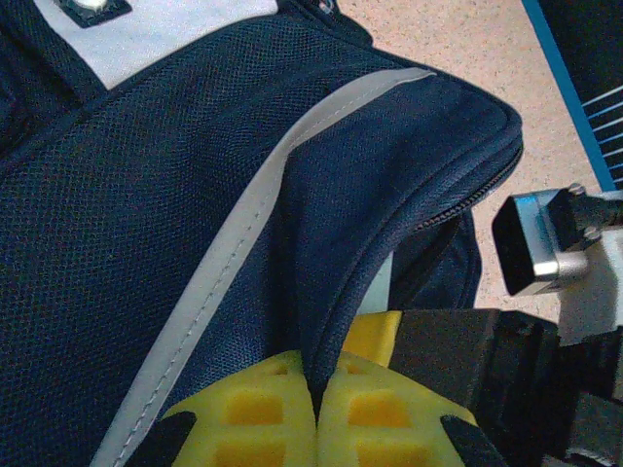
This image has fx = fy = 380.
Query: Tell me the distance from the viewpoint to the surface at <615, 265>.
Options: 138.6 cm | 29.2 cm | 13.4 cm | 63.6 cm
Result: 13.4 cm
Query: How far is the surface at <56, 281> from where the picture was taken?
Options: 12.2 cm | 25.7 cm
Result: 12.2 cm
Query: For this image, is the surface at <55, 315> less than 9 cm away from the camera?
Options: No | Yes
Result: No
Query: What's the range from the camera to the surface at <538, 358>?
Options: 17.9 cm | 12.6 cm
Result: 12.6 cm
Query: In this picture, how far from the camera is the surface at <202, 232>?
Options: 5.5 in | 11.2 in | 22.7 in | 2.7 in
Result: 5.5 in
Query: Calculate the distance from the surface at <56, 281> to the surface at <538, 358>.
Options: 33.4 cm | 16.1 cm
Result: 16.1 cm
